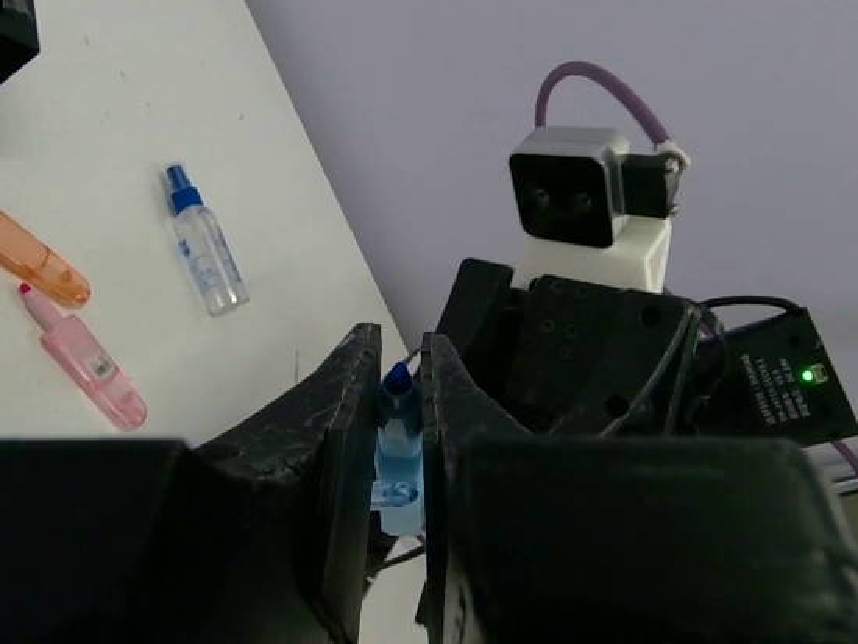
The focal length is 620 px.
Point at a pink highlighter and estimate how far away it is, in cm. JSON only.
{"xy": [66, 339], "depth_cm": 37.8}
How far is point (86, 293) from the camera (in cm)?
40.2
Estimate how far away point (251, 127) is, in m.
0.667
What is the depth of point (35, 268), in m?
0.375
